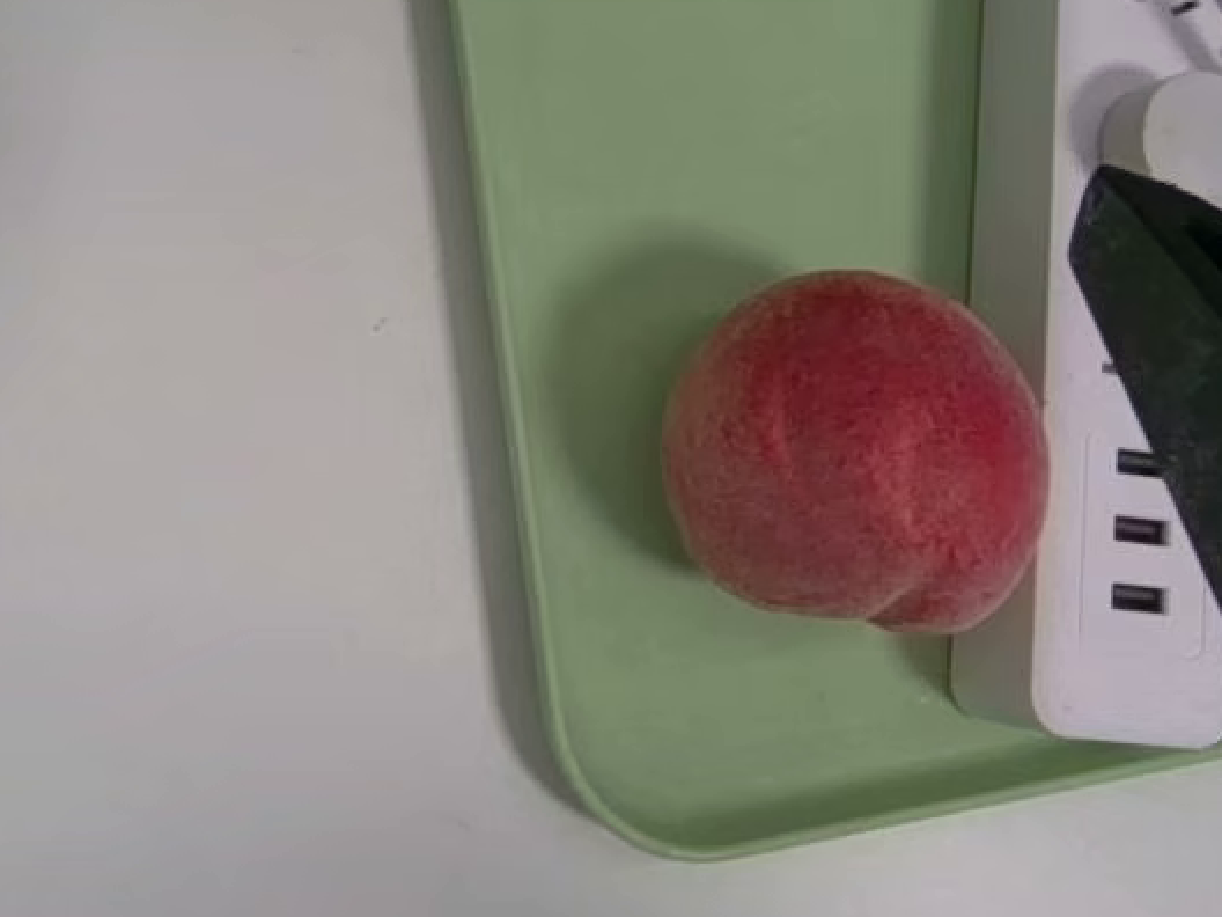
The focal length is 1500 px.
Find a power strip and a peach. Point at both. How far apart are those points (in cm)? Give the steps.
Power strip: pixel (1098, 663), depth: about 30.5 cm
Peach: pixel (850, 431), depth: about 26.4 cm
Gap across the image: about 8.3 cm
Depth gap = 30.5 - 26.4 = 4.1 cm
Total distance = sqrt(gap across the image^2 + depth gap^2) = sqrt(8.3^2 + 4.1^2) = 9.3 cm
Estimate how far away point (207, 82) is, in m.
0.320
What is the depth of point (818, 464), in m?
0.265
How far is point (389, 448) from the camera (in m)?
0.315
